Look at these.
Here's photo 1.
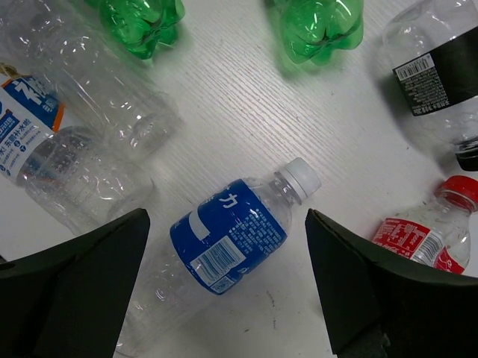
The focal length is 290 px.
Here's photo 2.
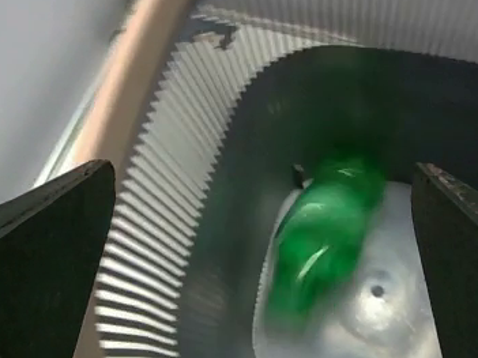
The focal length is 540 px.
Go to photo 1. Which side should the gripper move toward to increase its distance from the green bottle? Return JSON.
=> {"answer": "left"}
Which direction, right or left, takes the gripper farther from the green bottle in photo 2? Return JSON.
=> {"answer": "left"}
